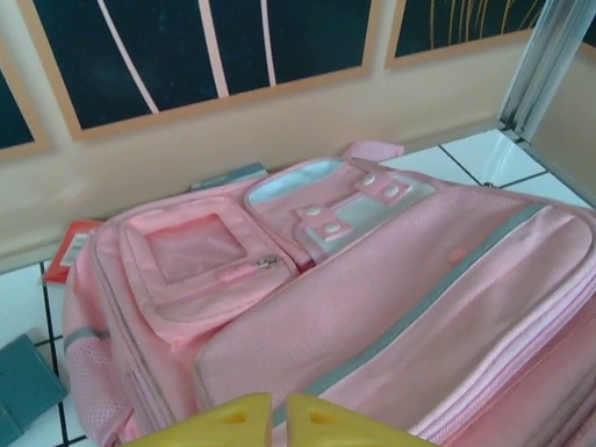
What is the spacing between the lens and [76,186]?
465mm

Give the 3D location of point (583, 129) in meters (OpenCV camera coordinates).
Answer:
(0.372, -0.122, 0.623)

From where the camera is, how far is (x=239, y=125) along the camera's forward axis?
1.662ft

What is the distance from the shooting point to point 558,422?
197mm

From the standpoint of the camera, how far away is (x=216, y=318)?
0.333m

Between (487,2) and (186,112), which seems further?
(487,2)

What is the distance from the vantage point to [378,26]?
19.75 inches

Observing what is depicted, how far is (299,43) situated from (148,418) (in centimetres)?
37.4

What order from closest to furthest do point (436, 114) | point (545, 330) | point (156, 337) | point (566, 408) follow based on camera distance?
1. point (566, 408)
2. point (545, 330)
3. point (156, 337)
4. point (436, 114)

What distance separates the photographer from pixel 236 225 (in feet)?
1.288

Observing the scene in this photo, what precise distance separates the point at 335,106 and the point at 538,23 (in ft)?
0.943

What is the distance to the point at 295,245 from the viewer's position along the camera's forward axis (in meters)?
0.383

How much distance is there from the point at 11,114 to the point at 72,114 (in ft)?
0.165

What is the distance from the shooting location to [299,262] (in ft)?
1.227

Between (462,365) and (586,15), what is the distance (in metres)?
0.542

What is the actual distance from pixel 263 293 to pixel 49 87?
0.259 meters

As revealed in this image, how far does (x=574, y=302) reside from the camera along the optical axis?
0.776 ft

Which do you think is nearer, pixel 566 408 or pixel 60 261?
pixel 566 408

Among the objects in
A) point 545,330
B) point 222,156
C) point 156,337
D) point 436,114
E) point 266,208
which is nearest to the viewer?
point 545,330

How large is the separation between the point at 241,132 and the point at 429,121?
0.894 feet

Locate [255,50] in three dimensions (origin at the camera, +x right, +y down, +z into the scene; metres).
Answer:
(-0.043, -0.169, 0.457)

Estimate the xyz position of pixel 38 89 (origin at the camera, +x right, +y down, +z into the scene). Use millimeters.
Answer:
(-224, -116, 389)
